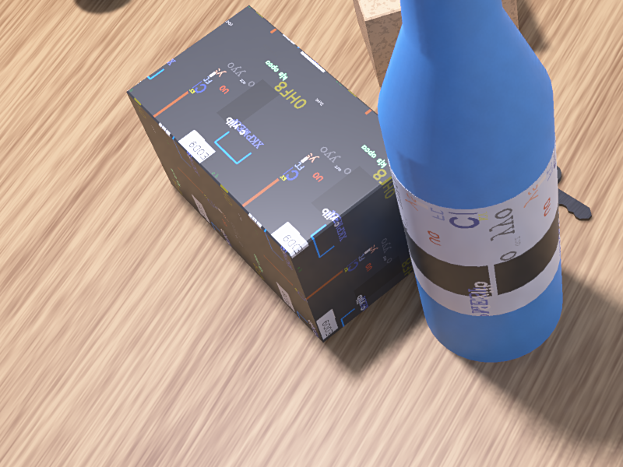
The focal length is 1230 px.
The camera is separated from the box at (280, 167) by 51 centimeters.
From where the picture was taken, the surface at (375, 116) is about 51 centimeters away.
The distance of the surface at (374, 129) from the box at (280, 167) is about 4 centimeters.
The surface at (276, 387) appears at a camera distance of 53 centimeters.
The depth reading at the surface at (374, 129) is 51 centimeters.
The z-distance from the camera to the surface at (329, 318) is 53 centimeters.
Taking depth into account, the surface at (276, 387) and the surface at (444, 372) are 7 centimeters apart.
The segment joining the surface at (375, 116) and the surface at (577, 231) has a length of 11 centimeters.
